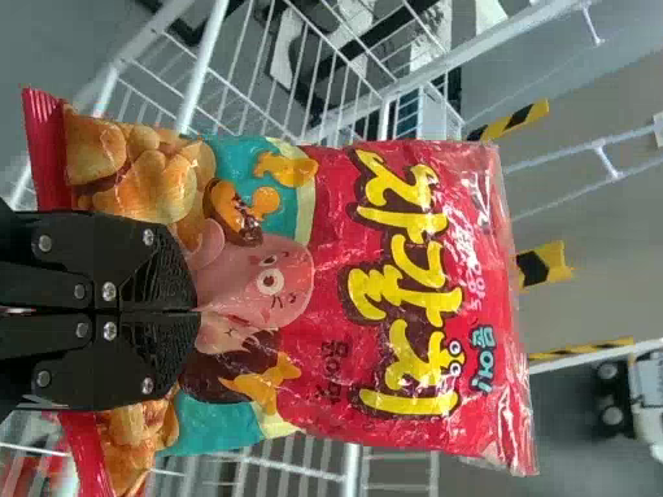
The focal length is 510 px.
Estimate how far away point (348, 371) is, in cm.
19.4
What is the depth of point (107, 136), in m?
0.191
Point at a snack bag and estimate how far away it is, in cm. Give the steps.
Position in the image: (353, 266)
Opposite edges: (270, 437), (287, 144)
Size in pixels = √((287 - 270)² + (437 - 144)²) = 293 px
Actual size ≈ 11.9 cm
Depth = focal length · actual size / size in pixels = 510 · 11.9 / 293 = 20.7 cm
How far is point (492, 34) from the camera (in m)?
0.599
